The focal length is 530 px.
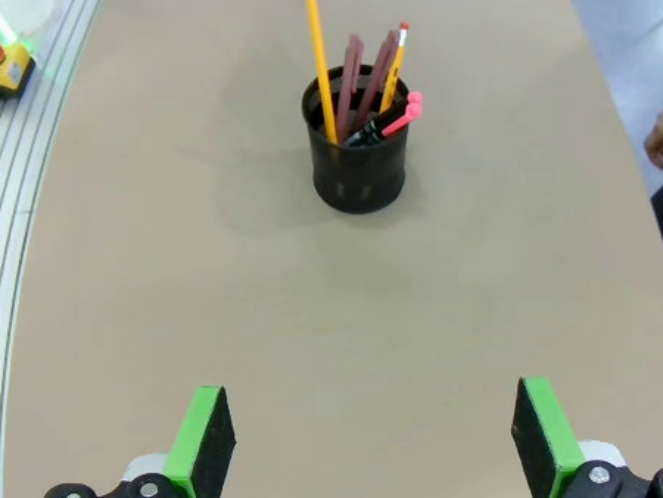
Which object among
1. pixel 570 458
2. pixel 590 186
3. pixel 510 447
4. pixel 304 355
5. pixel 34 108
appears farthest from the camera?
pixel 34 108

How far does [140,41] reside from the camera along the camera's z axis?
576 mm

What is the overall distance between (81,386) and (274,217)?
22.3cm

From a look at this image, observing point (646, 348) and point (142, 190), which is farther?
point (142, 190)

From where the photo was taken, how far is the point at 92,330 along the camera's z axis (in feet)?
1.414

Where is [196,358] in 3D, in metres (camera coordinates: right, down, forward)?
(-0.109, 0.088, 0.416)

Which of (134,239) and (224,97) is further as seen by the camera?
(224,97)

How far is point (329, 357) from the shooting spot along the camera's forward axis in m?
0.411

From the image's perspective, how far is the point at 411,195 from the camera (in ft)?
1.533

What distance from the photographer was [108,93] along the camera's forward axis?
54.4 cm

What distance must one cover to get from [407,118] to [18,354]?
0.391m

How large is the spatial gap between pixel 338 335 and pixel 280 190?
0.142m

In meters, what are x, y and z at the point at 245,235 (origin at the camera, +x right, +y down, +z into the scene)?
(-0.075, -0.012, 0.460)

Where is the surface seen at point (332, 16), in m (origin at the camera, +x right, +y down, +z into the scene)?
(-0.002, -0.263, 0.572)

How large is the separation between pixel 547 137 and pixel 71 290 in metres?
0.471

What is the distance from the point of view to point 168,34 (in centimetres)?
57.7

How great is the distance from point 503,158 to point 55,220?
43.5 centimetres

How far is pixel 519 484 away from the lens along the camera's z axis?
0.359 meters

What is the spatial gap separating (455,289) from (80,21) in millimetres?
782

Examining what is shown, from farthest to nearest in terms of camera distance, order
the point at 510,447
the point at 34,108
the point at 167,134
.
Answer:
the point at 34,108, the point at 167,134, the point at 510,447

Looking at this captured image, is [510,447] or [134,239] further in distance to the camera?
[134,239]

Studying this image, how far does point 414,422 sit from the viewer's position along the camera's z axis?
386 millimetres

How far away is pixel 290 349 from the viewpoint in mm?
416
